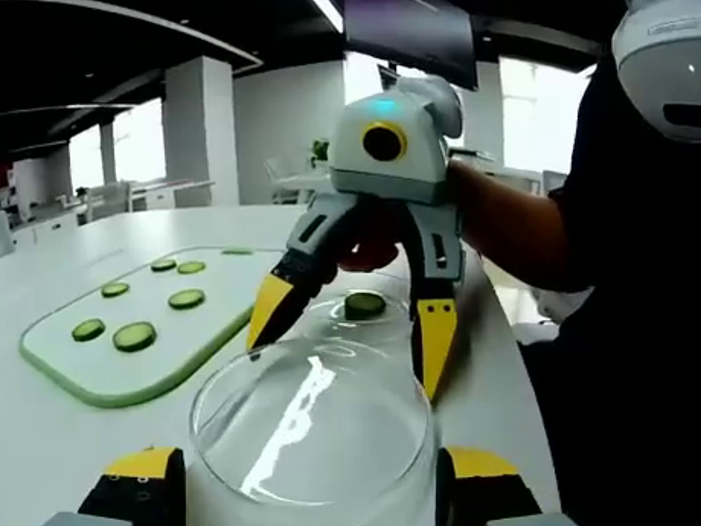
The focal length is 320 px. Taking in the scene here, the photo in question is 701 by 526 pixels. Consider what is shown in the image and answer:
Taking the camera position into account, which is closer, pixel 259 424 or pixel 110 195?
pixel 259 424

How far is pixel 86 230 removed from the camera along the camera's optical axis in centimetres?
72.8

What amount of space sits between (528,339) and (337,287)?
0.953 feet

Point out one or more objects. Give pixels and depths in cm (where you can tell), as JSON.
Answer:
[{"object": "clear petri dish lid", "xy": [314, 418]}, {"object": "green-edged cutting board", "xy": [70, 372], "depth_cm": 13.9}]

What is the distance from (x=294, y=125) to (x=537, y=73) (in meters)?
3.895

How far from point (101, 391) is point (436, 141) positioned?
24.8 cm

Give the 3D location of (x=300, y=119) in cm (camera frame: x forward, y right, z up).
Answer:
(463.7, -70.7, 223.8)

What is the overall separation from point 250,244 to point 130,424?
0.347 meters

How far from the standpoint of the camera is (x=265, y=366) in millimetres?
179

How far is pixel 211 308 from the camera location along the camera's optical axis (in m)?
0.238

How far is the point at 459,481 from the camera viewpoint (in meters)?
0.077

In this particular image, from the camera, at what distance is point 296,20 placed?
3.204m

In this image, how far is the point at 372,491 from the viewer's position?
0.332 ft

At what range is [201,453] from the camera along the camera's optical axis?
0.111 metres

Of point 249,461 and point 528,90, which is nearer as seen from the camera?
point 249,461

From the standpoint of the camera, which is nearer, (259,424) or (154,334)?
(259,424)

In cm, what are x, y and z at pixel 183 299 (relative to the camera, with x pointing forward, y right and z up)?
(24.2, -13.8, -2.9)

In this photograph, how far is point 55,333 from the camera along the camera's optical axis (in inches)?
7.11
